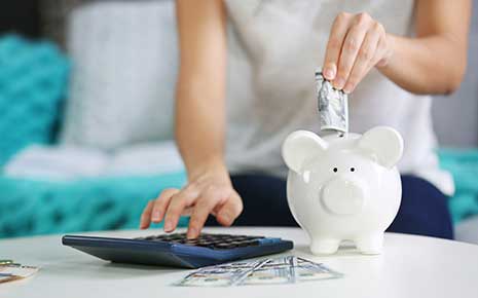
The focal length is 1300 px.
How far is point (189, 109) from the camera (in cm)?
162.8
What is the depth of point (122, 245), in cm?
114.5
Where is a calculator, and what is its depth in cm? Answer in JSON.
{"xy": [177, 248], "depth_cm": 112.5}
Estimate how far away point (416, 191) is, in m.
1.579
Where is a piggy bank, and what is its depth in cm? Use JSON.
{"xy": [343, 186], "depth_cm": 116.9}
